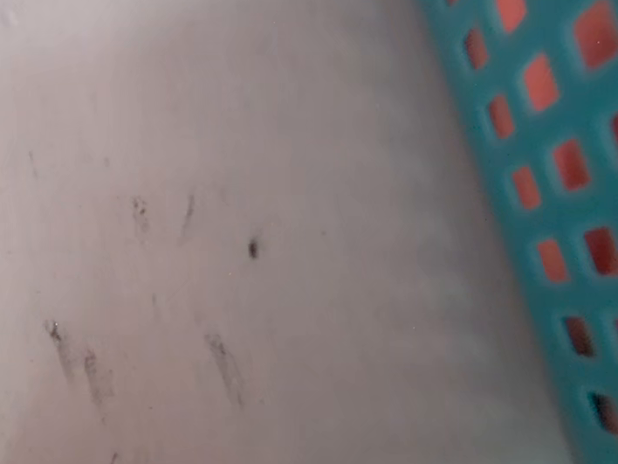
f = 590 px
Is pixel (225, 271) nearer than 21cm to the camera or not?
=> yes
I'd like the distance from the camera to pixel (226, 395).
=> approx. 10.5cm
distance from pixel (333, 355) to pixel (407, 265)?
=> approx. 2.0cm
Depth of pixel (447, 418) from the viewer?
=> approx. 11.4cm
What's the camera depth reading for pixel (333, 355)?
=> approx. 11.1cm
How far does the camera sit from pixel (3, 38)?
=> approx. 10.5cm
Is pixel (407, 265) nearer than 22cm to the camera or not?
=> yes
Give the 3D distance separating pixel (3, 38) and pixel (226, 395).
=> approx. 7.7cm
